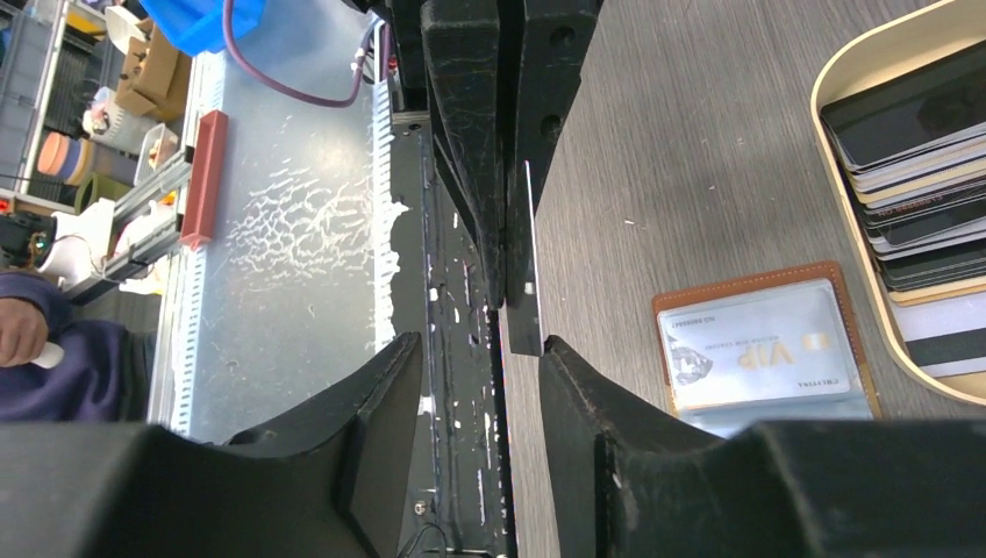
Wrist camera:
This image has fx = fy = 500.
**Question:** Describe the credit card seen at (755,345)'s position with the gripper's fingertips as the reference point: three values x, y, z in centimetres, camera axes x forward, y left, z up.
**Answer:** (13.4, -15.5, -1.6)

